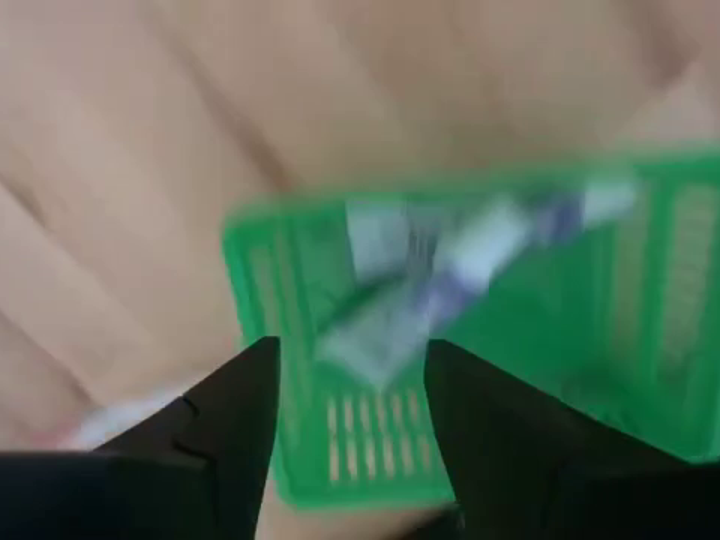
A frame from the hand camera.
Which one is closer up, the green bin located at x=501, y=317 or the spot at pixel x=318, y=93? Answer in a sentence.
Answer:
Between the green bin located at x=501, y=317 and the spot at pixel x=318, y=93, the one more in the foreground is the spot at pixel x=318, y=93.
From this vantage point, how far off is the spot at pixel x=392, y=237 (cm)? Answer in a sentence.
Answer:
The range from the camera to the spot at pixel x=392, y=237 is 18 cm.
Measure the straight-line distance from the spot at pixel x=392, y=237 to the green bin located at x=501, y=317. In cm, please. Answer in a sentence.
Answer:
The 3D distance between the spot at pixel x=392, y=237 and the green bin located at x=501, y=317 comes to 6 cm.
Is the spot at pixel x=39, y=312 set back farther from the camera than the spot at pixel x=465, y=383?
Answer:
yes
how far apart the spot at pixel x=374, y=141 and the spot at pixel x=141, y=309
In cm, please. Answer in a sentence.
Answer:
From the spot at pixel x=374, y=141 to the spot at pixel x=141, y=309 it is 12 cm.
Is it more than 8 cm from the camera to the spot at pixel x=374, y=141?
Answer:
yes
